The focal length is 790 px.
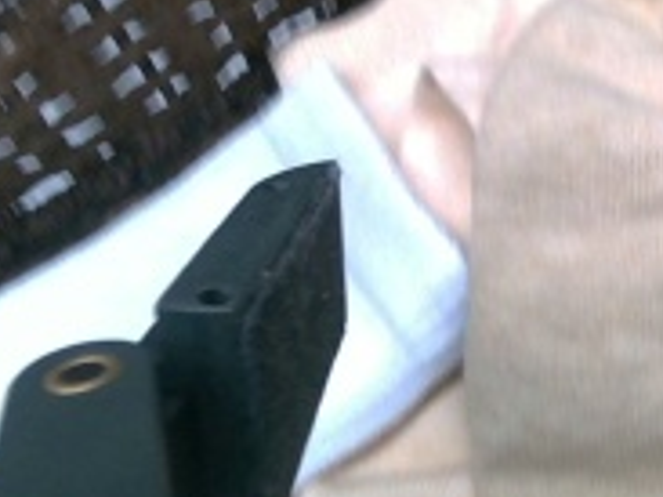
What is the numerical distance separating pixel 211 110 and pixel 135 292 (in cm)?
4.5

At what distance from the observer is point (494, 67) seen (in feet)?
0.455

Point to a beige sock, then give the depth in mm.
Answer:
(657, 266), 115 mm

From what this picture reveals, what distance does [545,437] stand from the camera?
120 millimetres

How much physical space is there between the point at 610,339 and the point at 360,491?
51 millimetres

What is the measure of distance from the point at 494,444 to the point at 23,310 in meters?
0.101

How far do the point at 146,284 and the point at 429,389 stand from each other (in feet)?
0.204

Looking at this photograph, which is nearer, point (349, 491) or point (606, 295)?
point (606, 295)

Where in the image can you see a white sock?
(1, 360)

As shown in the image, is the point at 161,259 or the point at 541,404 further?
the point at 161,259

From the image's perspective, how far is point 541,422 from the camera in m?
0.120

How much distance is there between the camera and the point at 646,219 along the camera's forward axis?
4.59 inches

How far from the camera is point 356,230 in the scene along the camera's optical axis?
0.148 meters

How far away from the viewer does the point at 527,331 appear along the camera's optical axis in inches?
4.82

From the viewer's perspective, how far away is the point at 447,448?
0.445 ft

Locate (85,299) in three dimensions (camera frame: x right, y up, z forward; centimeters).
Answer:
(-4.8, -1.0, 17.1)

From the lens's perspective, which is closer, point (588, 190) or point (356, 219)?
point (588, 190)

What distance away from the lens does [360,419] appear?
5.55 inches

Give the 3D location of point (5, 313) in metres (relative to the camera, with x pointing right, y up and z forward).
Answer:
(-0.064, -0.012, 0.175)
